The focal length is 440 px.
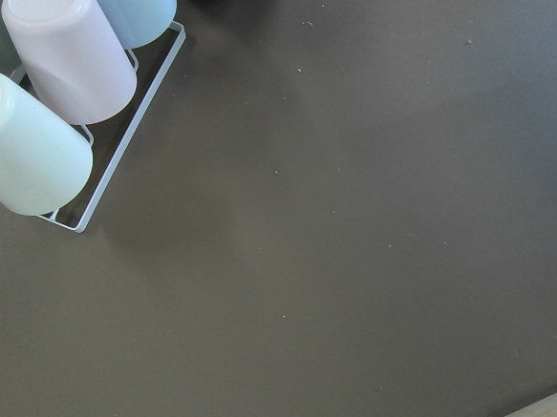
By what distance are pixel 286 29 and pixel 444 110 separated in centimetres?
18.1

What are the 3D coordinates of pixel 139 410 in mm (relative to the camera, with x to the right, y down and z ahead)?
(-117, 169, 367)

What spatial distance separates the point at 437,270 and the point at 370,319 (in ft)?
0.253

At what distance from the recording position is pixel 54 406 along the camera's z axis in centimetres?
36.4

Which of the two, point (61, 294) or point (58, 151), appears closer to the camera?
point (58, 151)

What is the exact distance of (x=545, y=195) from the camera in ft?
1.415

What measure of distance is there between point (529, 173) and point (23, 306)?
1.590ft

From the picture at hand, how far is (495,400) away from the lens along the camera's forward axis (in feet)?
1.260

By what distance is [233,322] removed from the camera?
388 millimetres

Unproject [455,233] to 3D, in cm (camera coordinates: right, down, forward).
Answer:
(16.5, 2.3, 41.8)

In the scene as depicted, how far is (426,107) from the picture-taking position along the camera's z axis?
0.448 m

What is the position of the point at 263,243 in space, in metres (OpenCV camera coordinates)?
(-0.014, 0.032, 0.406)

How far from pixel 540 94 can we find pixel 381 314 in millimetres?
279

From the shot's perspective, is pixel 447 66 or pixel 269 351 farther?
pixel 447 66

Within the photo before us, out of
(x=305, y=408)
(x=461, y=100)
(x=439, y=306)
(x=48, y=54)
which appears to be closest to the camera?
(x=48, y=54)

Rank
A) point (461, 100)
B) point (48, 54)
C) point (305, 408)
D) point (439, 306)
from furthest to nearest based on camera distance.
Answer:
point (461, 100)
point (439, 306)
point (305, 408)
point (48, 54)

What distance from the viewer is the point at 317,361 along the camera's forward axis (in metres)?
0.384

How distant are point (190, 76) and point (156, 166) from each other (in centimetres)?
9.9

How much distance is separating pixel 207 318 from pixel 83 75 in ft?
0.716

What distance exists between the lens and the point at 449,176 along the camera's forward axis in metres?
0.431

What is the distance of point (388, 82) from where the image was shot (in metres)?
0.452

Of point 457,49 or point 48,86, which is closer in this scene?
point 48,86

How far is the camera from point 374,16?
470 millimetres
